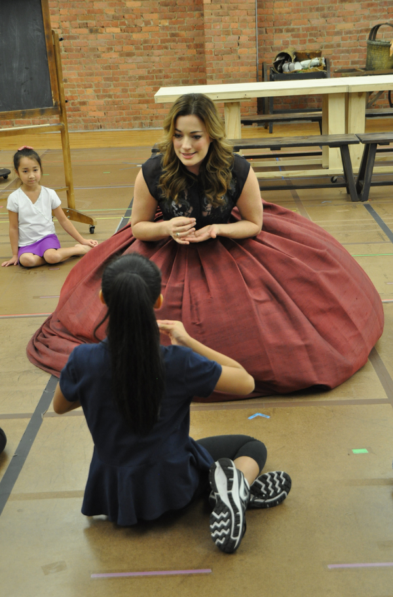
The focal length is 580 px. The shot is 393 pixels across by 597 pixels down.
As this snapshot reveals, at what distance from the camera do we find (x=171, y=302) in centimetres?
236

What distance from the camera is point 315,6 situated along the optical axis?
8.53 meters

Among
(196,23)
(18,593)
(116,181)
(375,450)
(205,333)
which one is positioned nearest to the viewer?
(18,593)

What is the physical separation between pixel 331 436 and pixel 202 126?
1.24 m

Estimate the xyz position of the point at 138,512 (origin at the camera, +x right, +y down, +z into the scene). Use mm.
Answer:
(-155, 571, 1555)

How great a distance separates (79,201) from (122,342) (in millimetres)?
4378

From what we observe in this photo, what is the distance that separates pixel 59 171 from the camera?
22.1ft

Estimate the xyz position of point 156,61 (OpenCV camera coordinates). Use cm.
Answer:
(-62, -362, 891)

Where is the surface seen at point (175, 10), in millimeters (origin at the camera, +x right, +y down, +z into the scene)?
(-306, -4265, 8633)

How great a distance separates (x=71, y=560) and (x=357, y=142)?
13.3ft

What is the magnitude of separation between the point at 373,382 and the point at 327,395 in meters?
0.21

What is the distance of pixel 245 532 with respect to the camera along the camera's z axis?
159cm

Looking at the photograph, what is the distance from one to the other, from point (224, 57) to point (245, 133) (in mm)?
1242

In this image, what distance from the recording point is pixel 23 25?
4.17 m

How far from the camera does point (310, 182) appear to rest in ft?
18.9

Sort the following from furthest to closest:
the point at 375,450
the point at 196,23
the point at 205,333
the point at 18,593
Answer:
the point at 196,23
the point at 205,333
the point at 375,450
the point at 18,593

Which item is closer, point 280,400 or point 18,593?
point 18,593

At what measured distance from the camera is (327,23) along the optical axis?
860 centimetres

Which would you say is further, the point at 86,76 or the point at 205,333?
the point at 86,76

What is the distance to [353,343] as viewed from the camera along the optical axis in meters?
2.39

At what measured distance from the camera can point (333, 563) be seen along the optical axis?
4.85 feet

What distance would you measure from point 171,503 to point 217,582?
0.23m
